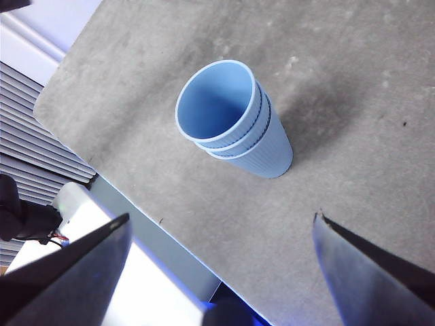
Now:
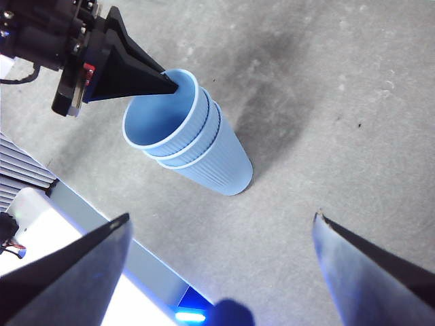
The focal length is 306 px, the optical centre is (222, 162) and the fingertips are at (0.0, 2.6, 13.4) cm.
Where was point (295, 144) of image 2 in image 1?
[334, 143]
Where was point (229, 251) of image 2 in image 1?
[263, 251]
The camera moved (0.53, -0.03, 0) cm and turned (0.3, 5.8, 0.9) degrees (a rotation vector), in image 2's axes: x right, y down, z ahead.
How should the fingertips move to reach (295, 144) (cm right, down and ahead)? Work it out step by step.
Same point in image 1: (334, 143)
Lens distortion: small
Corrected for the turn = (334, 143) rotated by (-0.3, -5.8, -0.9) degrees = (300, 144)
Disparity in x = 300 - 295 = 5 px, too small to triangulate
Depth ≈ 36.7 cm
Right of the camera = (x - centre x) · depth / focal length = (295 - 222) · 36.7 / 306 = 8.8 cm
Down from the camera = (y - centre y) · depth / focal length = (144 - 162) · 36.7 / 306 = -2.2 cm
From the fingertips = (right, down, depth) - fingertips = (8.8, -2.2, 36.7) - (0.0, 2.6, 13.4) = (8.8, -4.8, 23.3) cm
Between the fingers? no
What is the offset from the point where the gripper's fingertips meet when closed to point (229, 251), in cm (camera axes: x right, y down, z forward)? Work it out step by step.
Same point in image 1: (263, 251)
Lens distortion: small
Corrected for the turn = (263, 251) rotated by (-0.3, -5.8, -0.9) degrees = (233, 252)
Disparity in x = 233 - 229 = 4 px, too small to triangulate
Depth ≈ 35.6 cm
Right of the camera = (x - centre x) · depth / focal length = (229 - 222) · 35.6 / 306 = 0.8 cm
Down from the camera = (y - centre y) · depth / focal length = (251 - 162) · 35.6 / 306 = 10.4 cm
From the fingertips = (right, down, depth) - fingertips = (0.8, 10.4, 35.6) - (0.0, 2.6, 13.4) = (0.8, 7.8, 22.2) cm
Between the fingers? no
